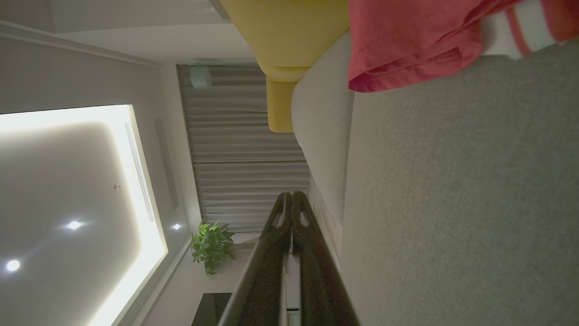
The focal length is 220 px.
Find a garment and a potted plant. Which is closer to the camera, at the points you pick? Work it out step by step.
Garment: at (417, 42), depth ≈ 13.5 cm
Potted plant: at (211, 242), depth ≈ 331.6 cm
Comparison: 13.5 < 331.6
Answer: garment
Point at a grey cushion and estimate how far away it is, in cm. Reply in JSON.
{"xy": [461, 242], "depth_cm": 15.0}
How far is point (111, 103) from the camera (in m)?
2.384
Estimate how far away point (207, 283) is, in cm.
312.7
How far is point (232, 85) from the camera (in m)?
3.395
